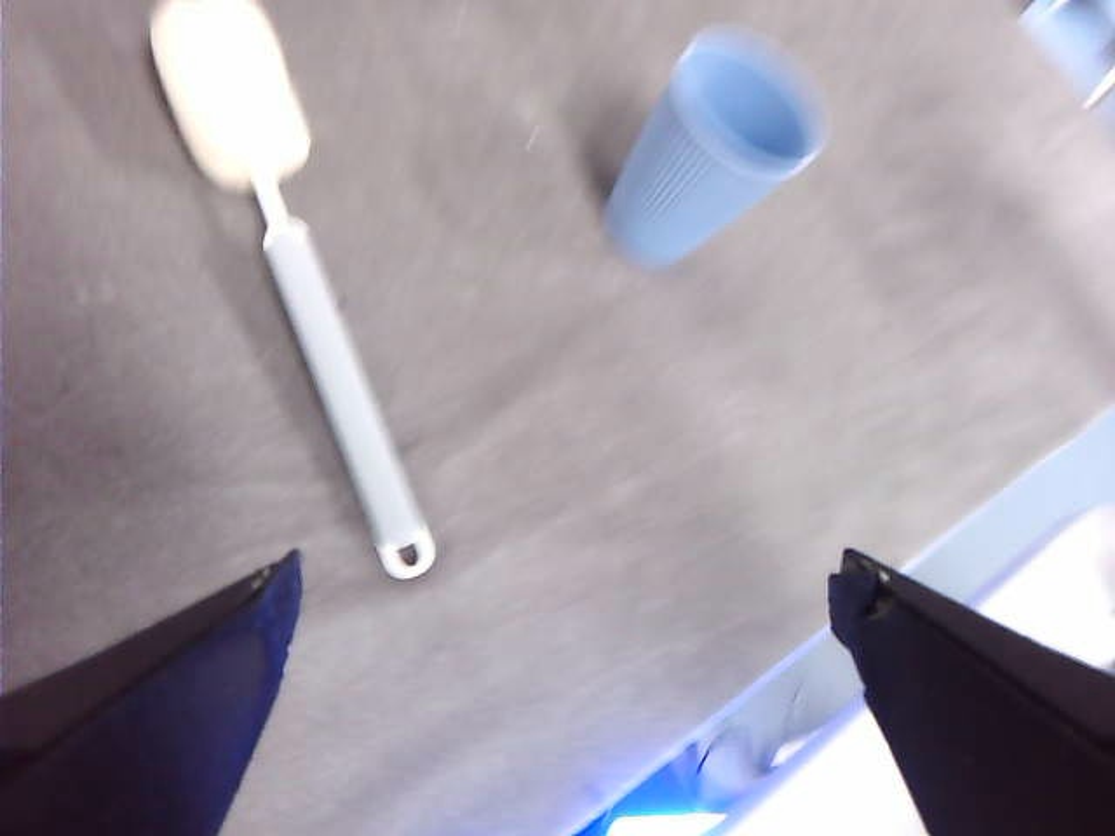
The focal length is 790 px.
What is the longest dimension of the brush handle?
16.9 centimeters.
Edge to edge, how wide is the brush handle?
2.1 centimeters.
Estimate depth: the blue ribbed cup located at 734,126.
42.9 centimeters.
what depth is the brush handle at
33.3 centimeters.
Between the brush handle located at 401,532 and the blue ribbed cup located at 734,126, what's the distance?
27.8 centimeters.
